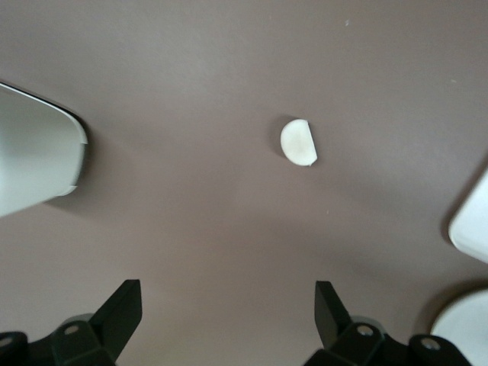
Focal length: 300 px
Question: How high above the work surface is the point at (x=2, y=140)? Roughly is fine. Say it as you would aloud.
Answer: fourteen centimetres

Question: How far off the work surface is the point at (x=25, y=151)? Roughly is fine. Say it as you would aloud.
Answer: twelve centimetres

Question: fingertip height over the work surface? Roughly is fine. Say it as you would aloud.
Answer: twenty-nine centimetres

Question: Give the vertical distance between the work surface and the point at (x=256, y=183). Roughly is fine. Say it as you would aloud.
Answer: zero centimetres

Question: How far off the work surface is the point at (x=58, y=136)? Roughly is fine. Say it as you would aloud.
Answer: seven centimetres

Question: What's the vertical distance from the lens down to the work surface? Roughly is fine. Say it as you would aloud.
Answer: forty-four centimetres

